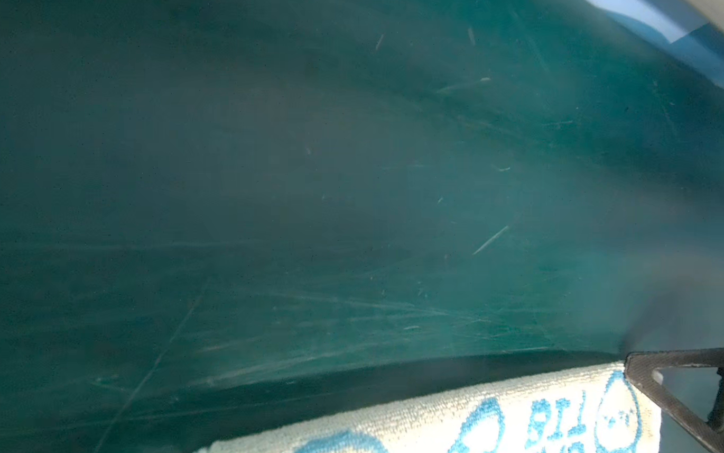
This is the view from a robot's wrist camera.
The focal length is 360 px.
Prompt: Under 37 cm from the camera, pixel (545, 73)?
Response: yes

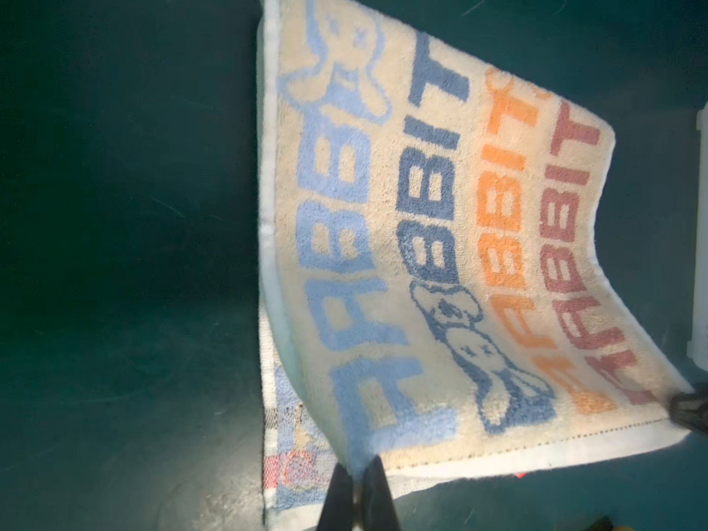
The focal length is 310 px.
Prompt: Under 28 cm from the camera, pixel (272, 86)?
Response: yes

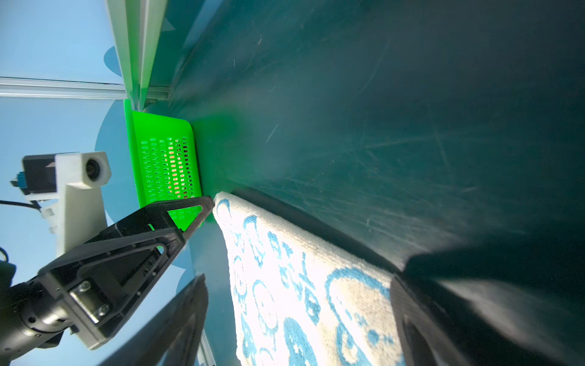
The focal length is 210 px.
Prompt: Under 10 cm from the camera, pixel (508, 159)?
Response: yes

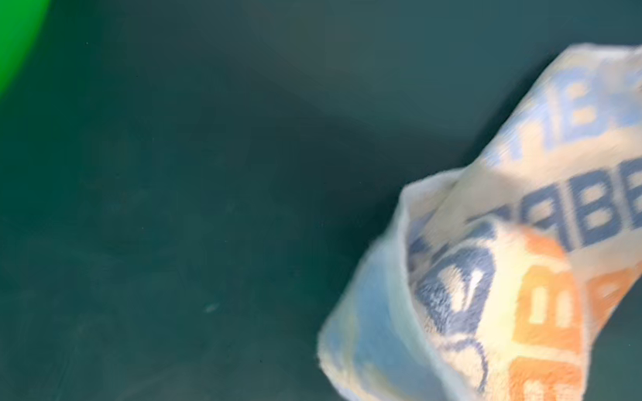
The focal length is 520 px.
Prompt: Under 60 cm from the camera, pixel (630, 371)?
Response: yes

